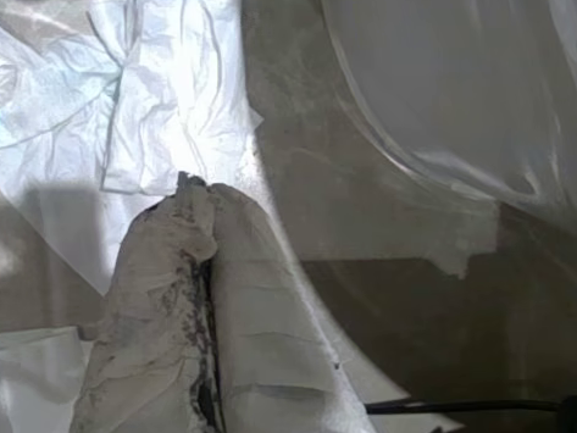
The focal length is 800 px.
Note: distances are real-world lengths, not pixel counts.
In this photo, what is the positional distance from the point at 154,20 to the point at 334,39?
12.9cm

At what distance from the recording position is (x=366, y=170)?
59.9cm

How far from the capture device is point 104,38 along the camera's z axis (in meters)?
0.551

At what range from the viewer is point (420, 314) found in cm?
59.4

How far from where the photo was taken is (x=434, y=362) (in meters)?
0.596

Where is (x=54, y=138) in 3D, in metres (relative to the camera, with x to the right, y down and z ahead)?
(-0.165, -0.056, 0.547)

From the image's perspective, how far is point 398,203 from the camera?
601 mm

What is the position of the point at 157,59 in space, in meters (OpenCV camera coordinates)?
(-0.092, -0.109, 0.552)

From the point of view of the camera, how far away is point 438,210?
0.605 m

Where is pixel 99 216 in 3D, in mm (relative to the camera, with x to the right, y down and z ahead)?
(-136, 0, 557)

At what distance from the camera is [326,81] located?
589mm

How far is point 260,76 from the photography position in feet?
1.893

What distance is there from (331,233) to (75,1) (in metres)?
0.245

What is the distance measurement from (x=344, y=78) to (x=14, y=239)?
263mm

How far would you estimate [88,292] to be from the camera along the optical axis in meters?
0.564
